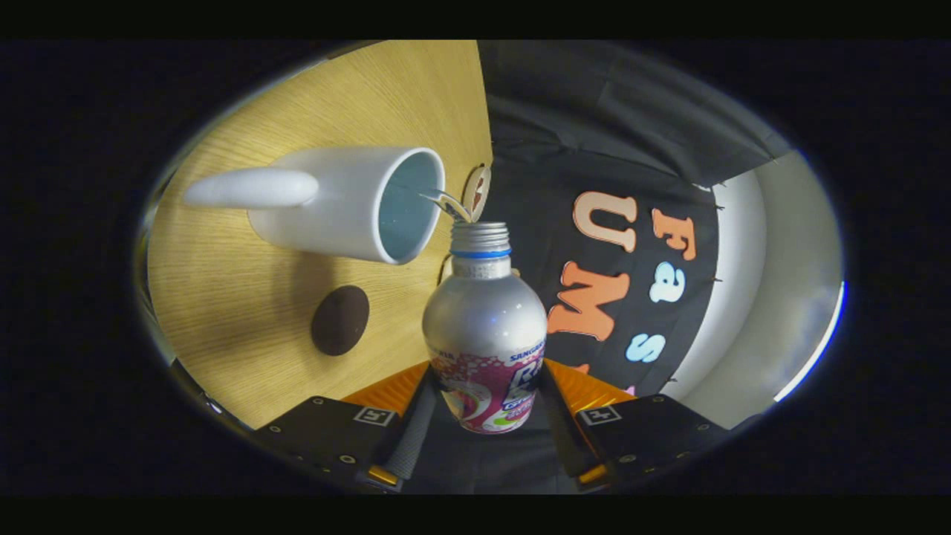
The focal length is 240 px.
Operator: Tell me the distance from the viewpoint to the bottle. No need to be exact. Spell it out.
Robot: ten centimetres
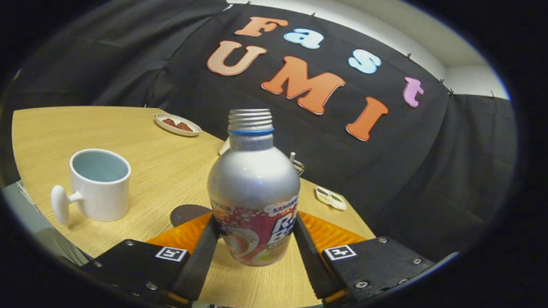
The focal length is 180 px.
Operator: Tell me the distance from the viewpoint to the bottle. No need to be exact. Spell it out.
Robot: ten centimetres
